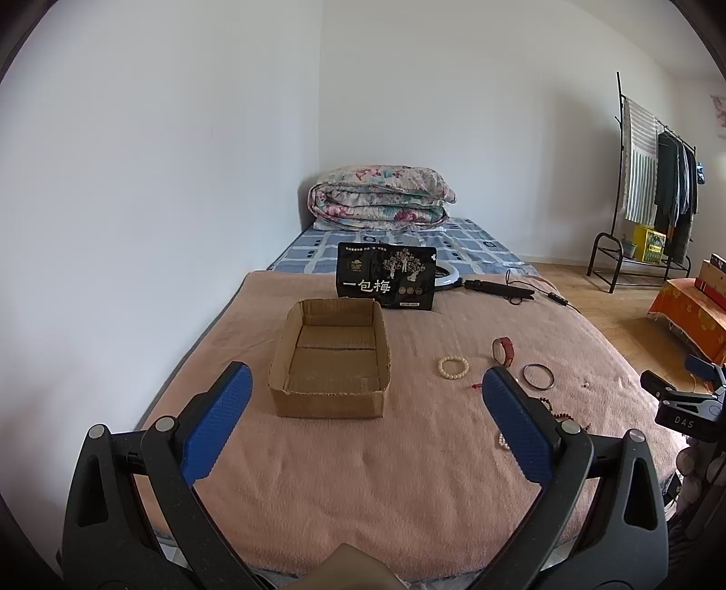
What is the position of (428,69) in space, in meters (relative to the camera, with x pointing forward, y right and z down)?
(1.420, 0.431, -1.446)

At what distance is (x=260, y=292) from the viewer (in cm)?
73.5

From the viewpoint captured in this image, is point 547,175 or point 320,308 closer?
point 320,308

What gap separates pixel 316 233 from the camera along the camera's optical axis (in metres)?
1.37

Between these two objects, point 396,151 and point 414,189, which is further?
point 396,151

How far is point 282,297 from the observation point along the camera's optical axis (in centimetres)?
71.6

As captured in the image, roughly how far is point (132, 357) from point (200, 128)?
0.48 meters

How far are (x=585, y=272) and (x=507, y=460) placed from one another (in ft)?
7.49

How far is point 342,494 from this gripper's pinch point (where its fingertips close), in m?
0.26

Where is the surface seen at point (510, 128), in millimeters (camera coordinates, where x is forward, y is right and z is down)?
(1550, 1040, -1115)

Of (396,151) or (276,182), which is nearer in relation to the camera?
(276,182)

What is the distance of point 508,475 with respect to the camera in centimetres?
26.8

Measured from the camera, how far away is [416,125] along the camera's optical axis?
5.252ft

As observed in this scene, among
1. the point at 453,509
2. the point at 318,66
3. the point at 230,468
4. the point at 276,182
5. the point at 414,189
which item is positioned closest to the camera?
the point at 453,509

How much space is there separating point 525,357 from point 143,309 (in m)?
0.72

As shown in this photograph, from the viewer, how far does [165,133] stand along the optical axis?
1.187 ft

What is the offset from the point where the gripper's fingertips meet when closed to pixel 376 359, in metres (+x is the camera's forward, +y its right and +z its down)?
(0.362, 0.023, 0.098)

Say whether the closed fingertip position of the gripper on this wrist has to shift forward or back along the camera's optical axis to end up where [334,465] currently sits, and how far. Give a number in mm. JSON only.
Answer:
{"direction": "forward", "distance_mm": 176}

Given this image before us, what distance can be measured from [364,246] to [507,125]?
170.0 cm

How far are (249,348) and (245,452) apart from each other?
0.786ft

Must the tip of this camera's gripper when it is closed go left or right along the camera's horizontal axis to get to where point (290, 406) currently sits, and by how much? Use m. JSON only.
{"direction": "left", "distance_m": 0.103}

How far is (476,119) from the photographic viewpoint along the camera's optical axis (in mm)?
1549

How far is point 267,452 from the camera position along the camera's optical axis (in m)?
0.32

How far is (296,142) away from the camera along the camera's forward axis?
1.19 m

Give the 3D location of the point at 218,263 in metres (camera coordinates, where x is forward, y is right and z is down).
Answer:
(0.635, -0.365, -0.057)

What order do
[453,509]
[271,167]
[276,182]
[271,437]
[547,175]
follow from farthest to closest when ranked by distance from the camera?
1. [547,175]
2. [276,182]
3. [271,167]
4. [271,437]
5. [453,509]

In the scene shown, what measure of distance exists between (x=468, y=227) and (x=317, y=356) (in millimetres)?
1375
